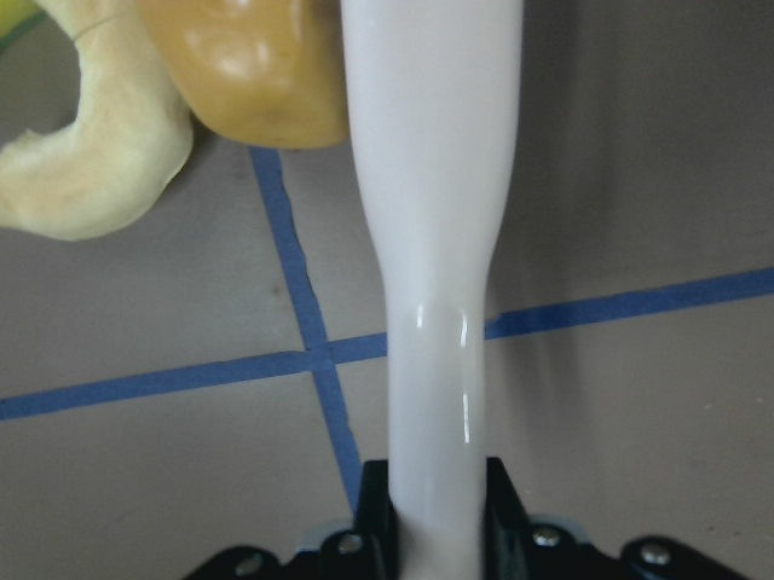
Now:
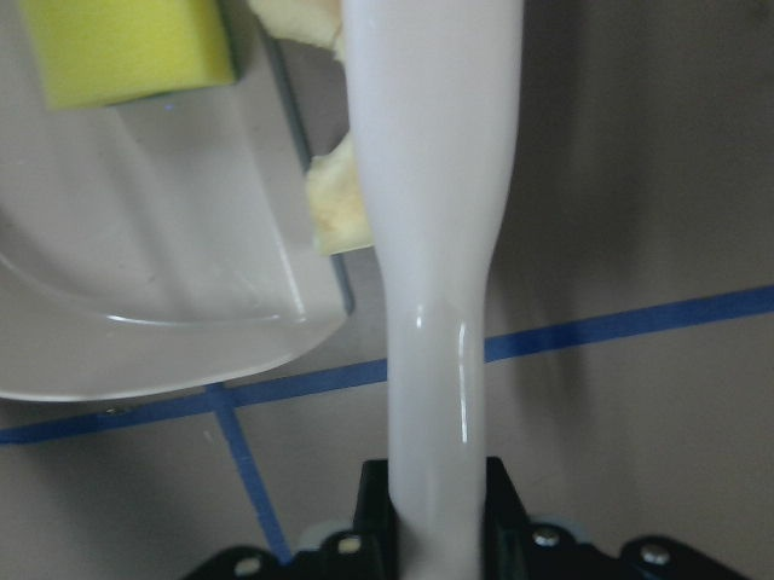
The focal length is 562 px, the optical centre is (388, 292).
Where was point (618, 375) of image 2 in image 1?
[174, 422]
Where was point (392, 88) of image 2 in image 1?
moved
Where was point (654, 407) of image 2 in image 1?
[209, 451]
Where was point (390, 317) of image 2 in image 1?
moved
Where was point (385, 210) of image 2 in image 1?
moved
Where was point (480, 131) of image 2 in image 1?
moved
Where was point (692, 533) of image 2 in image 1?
hidden
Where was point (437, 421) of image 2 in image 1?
moved
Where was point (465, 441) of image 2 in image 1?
moved
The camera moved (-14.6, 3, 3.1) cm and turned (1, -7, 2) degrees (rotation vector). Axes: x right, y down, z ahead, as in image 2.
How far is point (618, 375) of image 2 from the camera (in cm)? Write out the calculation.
Match in image 1: (174, 422)
Lens distortion: small
Without the rotation = (174, 422) rotated by (-1, 7, -2) degrees = (253, 433)
Disparity in x = 253 - 618 = -365 px
Pixels from centre = 253 - 388 = -135 px
Depth = (focal length × move right - pixels from centre × move ahead) / disparity = (562 × (-14.6) - (-135) × 3.1) / (-365) = (-8205.2 - (-418.5)) / (-365) = -7786.7 / (-365) = 21.3 cm
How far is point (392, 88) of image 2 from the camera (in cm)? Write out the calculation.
Match in image 1: it moved, so can't triangulate
Estimated depth ≈ 11.8 cm
